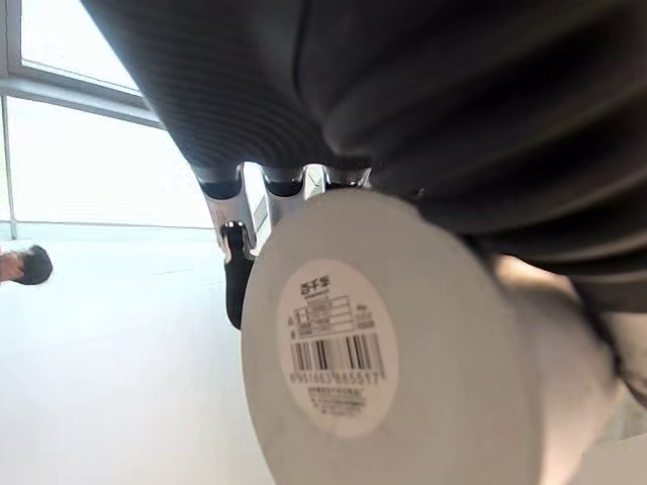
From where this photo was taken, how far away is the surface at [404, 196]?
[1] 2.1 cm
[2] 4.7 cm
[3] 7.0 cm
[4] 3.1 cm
3
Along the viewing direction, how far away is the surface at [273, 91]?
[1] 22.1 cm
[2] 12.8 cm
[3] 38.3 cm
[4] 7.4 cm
4
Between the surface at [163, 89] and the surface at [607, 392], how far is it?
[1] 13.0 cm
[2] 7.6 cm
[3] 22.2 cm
1
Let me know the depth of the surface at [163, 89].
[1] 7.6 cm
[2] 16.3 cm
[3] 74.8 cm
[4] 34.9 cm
1
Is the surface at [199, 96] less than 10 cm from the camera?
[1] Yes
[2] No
1
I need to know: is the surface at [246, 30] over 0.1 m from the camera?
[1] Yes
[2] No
2
